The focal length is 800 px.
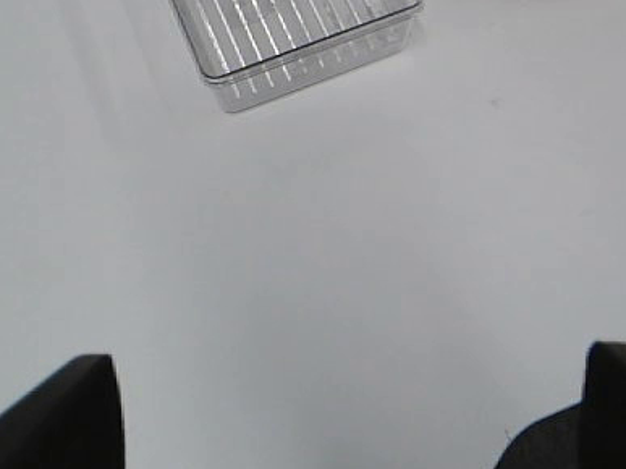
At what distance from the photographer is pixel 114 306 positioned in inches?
17.37

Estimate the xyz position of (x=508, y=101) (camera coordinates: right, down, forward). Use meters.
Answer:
(0.118, -0.080, 0.472)

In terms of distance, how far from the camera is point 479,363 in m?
0.422

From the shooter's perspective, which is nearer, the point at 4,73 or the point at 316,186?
the point at 316,186

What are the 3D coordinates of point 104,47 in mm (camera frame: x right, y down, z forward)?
(-129, -115, 495)

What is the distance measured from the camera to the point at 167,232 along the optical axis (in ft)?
1.490

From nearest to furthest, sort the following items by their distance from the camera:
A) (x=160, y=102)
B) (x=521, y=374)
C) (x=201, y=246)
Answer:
(x=521, y=374), (x=201, y=246), (x=160, y=102)

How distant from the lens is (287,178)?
46.2 centimetres

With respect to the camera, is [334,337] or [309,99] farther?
[309,99]

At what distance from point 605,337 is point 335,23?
0.804ft

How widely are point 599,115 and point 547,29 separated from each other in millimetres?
65

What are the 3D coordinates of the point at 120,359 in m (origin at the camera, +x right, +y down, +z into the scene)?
(-0.101, 0.066, 0.431)

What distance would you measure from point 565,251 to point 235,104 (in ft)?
0.682

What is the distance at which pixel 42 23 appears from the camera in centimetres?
50.2

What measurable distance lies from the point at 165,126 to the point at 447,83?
0.562ft

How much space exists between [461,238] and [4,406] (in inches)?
10.14

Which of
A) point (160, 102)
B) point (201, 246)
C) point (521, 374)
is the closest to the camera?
point (521, 374)

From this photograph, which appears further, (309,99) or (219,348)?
(309,99)

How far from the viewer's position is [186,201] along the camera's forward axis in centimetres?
46.0

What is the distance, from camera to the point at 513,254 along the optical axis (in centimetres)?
44.1

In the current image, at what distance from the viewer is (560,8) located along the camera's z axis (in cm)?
49.1

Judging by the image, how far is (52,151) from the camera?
1.553 ft

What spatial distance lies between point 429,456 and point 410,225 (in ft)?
0.408
